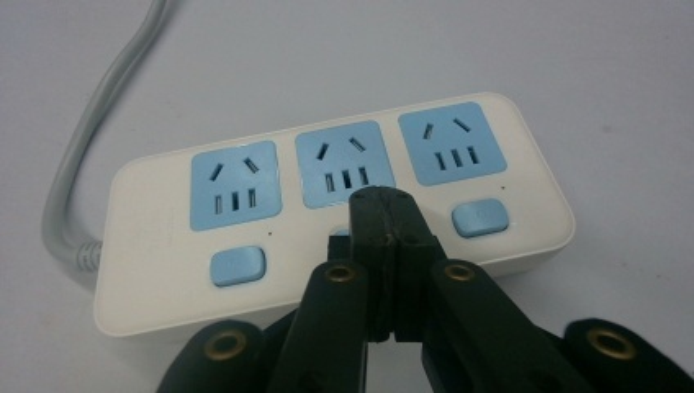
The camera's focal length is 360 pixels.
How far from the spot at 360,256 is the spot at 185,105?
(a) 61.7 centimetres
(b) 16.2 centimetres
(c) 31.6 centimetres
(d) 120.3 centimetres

b

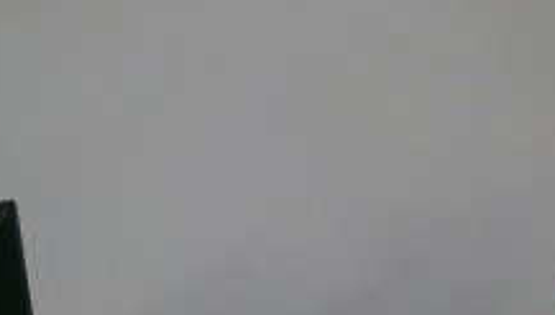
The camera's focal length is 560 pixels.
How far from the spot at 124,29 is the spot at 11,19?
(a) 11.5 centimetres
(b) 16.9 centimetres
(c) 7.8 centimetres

c

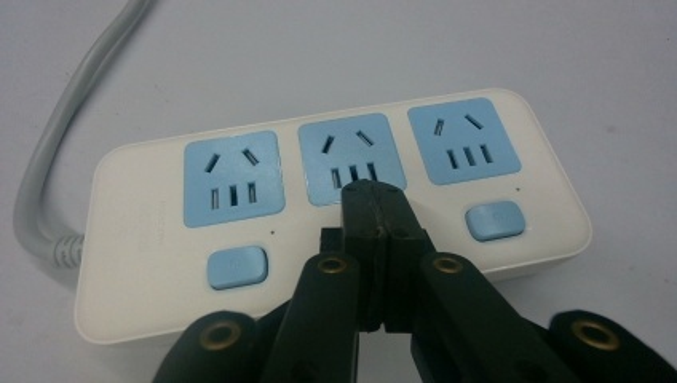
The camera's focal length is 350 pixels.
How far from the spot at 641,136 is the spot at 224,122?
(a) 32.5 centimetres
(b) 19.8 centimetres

b

